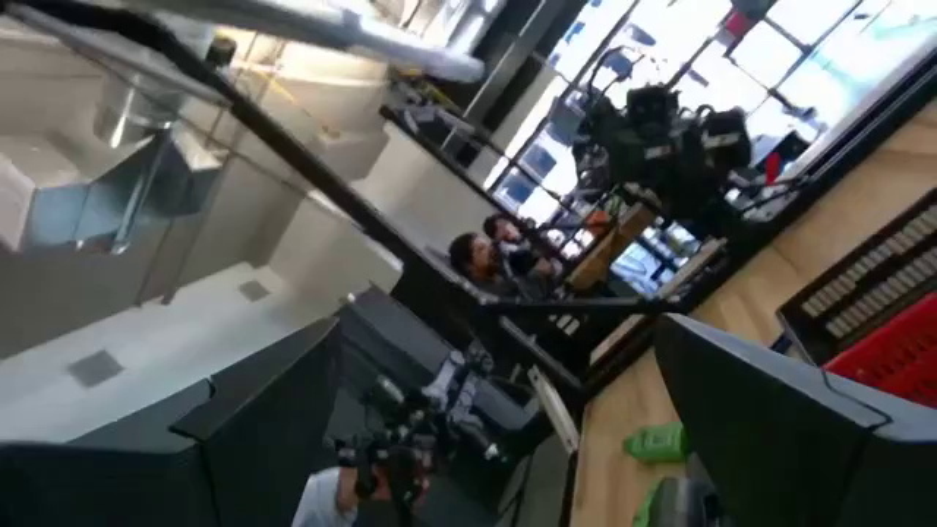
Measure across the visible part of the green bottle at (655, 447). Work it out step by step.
Physical size: about 3.7 cm
Opposite edges: (652, 426), (658, 462)
Size in the image = sqrt((658 - 652)^2 + (462 - 426)^2) = 36 px
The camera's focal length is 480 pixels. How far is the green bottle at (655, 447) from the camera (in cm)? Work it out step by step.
Distance = focal length * physical size / size in the image = 480 * 3.7 / 36 = 49.3 cm
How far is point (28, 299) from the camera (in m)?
2.497
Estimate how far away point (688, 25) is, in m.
3.322
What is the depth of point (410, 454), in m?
0.768
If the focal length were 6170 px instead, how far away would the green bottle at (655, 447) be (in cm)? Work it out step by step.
Distance = focal length * physical size / size in the image = 6170 * 3.7 / 36 = 634.1 cm
